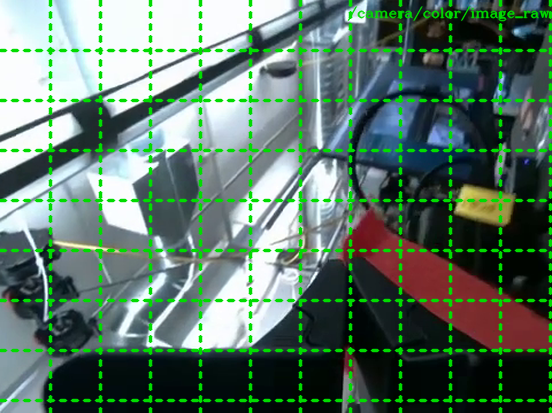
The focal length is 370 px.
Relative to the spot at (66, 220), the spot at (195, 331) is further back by 2.7 feet.
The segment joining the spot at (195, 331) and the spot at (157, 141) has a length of 5.3 feet.
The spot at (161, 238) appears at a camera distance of 7.8 feet.
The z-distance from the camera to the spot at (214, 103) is 10.2 feet.
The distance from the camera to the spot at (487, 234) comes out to 0.7 feet.
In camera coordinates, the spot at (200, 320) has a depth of 10.1 feet.
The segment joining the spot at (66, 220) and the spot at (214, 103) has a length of 4.8 feet.
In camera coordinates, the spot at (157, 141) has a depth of 7.0 feet.
